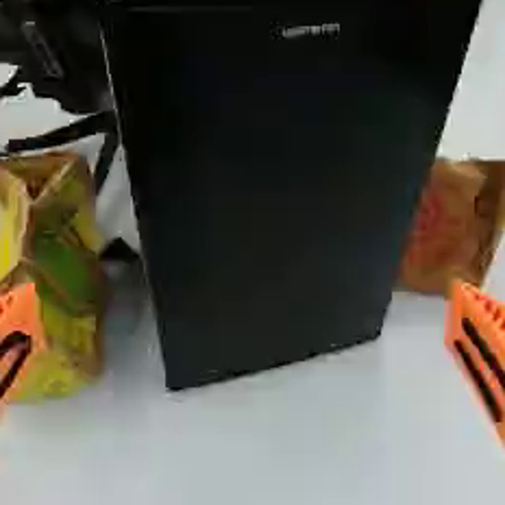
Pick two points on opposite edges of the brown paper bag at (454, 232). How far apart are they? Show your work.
Physical span ≈ 32.4 cm
Edges: (430, 293), (483, 162)
Span in the image = √((483 − 430)² + (293 − 162)²) = 141 px
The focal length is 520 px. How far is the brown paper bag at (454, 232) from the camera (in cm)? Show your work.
Distance = focal length × physical span / span in the image = 520 × 32.4 / 141 = 119.5 cm
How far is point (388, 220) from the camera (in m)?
0.869
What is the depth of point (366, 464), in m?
0.935
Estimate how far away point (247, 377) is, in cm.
106.7
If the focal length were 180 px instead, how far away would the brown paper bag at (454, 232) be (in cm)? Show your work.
Distance = focal length × physical span / span in the image = 180 × 32.4 / 141 = 41.4 cm
